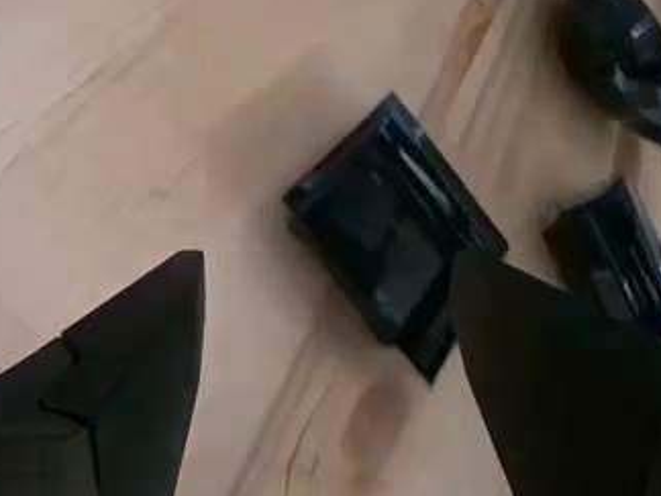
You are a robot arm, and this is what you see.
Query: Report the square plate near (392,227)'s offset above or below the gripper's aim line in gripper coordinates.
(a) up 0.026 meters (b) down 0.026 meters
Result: b
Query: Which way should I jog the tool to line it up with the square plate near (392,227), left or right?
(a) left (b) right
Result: b
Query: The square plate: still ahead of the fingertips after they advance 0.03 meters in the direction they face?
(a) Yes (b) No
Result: a
